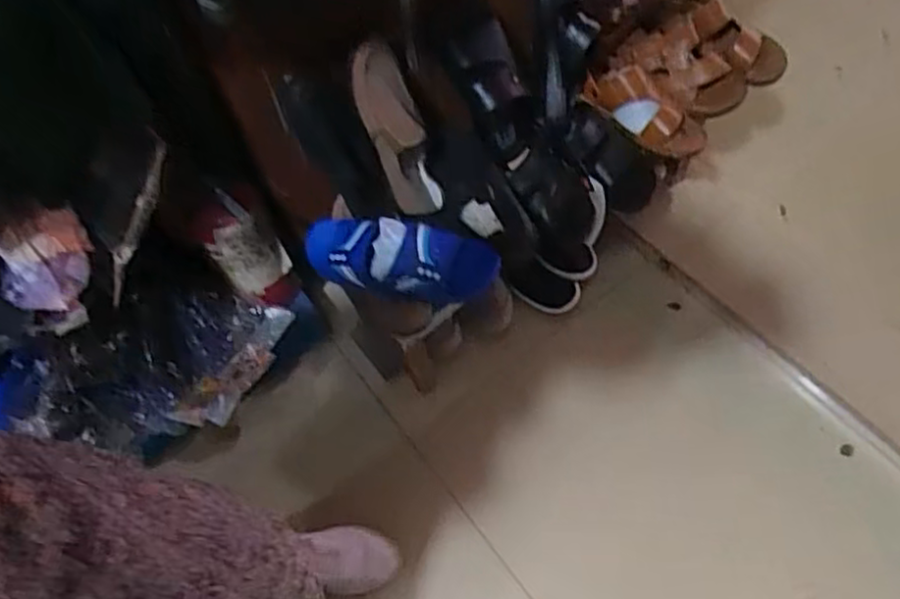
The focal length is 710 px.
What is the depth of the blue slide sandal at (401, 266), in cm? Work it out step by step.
Edge pixels: (304, 237), (498, 276)
True span across the view: about 28.5 cm
Apparent span = sqrt((498 - 304)^2 + (276 - 237)^2) = 198 px
Distance from the camera = focal length * true span / apparent span = 710 * 28.5 / 198 = 102.2 cm
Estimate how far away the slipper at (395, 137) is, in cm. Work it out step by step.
Edge pixels: (361, 44), (432, 214)
True span across the view: about 25.4 cm
Apparent span = sqrt((432 - 361)^2 + (214 - 44)^2) = 184 px
Distance from the camera = focal length * true span / apparent span = 710 * 25.4 / 184 = 98.0 cm
